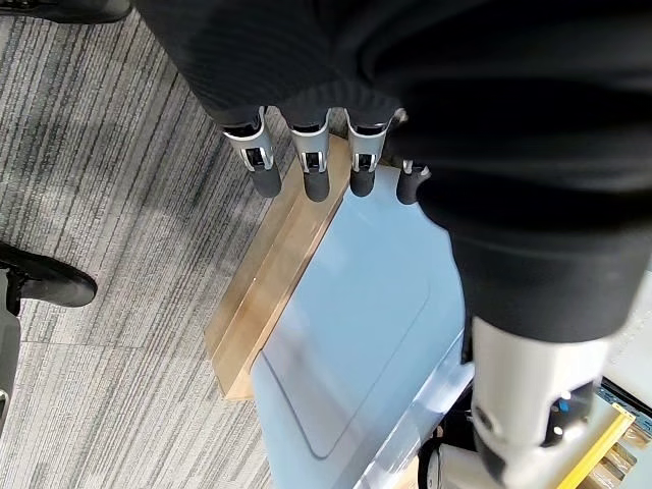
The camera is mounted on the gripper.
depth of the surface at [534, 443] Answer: The depth is 9.6 centimeters.
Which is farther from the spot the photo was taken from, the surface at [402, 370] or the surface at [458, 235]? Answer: I'd go with the surface at [402, 370].
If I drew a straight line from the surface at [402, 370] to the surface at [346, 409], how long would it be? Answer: Close to 9.2 centimeters.
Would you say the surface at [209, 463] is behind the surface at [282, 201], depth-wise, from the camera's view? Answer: yep
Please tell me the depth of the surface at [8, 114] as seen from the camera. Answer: It's 42.5 centimeters away.
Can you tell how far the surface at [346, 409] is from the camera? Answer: Its depth is about 36.9 centimeters.
